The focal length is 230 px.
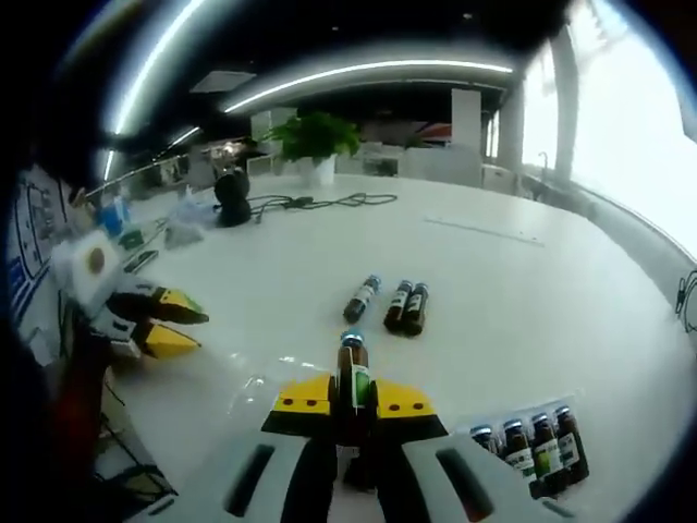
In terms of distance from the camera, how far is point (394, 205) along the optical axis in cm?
60.7

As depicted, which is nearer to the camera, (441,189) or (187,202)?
(187,202)

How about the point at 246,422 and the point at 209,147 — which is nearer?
the point at 246,422

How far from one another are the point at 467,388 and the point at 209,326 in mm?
265

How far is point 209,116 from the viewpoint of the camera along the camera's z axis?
377.8 centimetres

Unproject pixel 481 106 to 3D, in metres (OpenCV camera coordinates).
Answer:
(2.598, -3.491, 3.527)

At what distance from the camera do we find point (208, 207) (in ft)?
1.838

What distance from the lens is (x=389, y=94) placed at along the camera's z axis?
385.7 centimetres

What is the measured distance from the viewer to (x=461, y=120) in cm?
382.0

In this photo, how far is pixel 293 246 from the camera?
0.387 meters

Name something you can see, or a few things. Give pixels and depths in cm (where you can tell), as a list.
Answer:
- white counter (523, 295): 24.7 cm
- potted plant (314, 142): 72.9 cm
- clear box (496, 418)

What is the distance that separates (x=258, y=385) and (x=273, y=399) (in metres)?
0.020

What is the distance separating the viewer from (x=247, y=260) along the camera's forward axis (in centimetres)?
34.8

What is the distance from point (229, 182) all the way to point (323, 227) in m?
0.278

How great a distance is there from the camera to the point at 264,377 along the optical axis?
0.543 feet

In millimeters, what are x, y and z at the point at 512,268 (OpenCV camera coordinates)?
(238, 0, 307)

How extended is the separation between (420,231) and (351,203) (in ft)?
0.880

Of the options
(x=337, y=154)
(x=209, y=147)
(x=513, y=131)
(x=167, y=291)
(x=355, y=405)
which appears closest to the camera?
(x=355, y=405)
